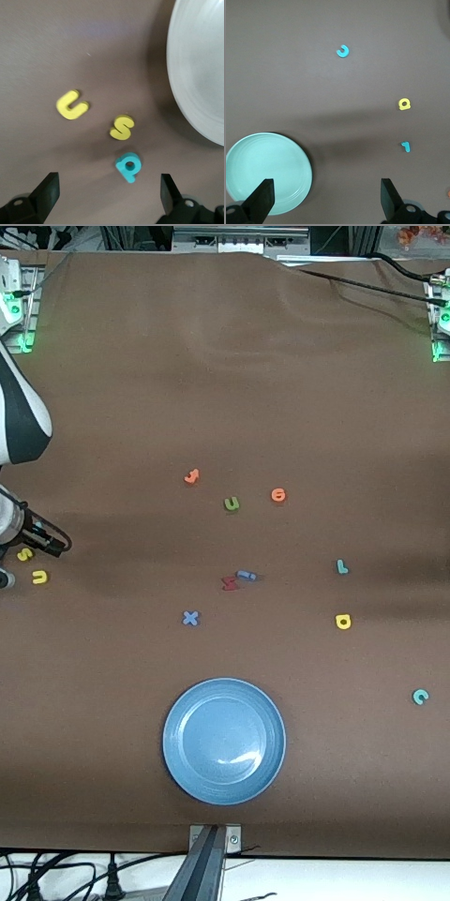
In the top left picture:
Distance from the claw tips to the beige plate seen at column 192, row 93 is estimated at 110 millimeters.
